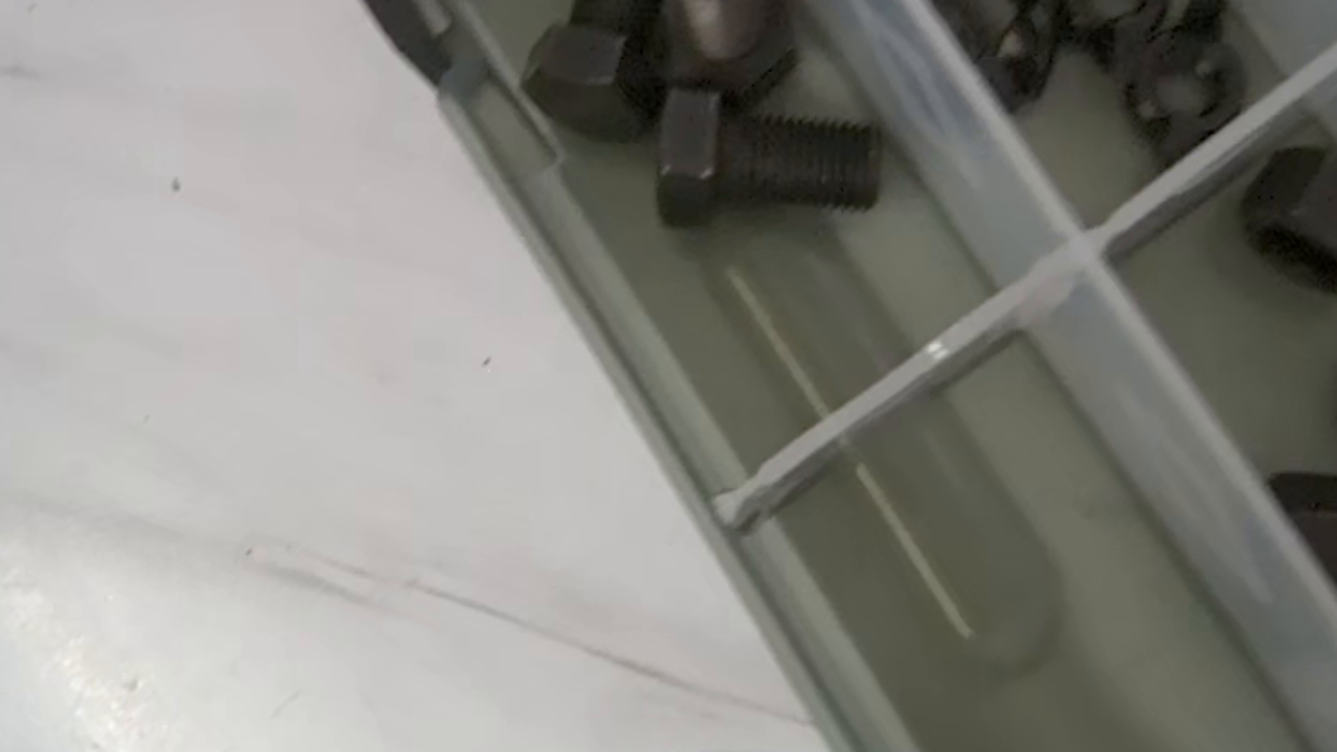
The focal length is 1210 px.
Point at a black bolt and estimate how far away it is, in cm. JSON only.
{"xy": [740, 158], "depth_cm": 21.4}
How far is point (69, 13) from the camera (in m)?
0.258
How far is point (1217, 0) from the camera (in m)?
0.217
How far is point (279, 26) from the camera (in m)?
0.252
